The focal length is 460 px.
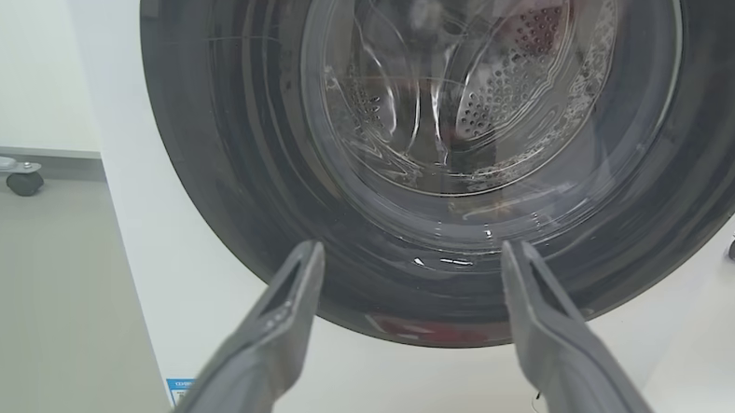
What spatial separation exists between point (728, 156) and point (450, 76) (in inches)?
9.83

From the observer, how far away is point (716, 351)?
31.52 inches

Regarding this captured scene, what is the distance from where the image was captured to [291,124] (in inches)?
14.30

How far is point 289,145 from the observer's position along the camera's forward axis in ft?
1.211

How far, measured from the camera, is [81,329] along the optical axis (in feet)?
2.330

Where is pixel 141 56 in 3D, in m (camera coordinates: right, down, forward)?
(-0.158, -0.105, 0.338)

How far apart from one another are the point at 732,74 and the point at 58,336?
88.3cm

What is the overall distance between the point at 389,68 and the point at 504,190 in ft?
0.515

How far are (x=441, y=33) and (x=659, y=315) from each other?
0.406m

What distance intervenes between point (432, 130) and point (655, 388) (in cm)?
64.0

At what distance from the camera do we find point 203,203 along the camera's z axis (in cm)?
37.4

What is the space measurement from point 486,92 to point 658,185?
0.577 feet

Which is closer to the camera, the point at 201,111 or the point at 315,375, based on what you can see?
the point at 201,111

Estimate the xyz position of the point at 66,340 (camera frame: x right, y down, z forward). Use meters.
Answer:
(-0.444, 0.199, 0.687)

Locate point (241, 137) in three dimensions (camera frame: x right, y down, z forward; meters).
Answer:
(-0.094, -0.051, 0.355)

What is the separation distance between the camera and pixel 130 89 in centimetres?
35.0

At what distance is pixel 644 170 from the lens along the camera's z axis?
0.387m

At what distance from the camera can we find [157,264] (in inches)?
16.77

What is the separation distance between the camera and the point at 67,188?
3.441ft

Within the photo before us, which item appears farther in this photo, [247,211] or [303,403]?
[303,403]

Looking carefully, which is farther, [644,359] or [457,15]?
[644,359]
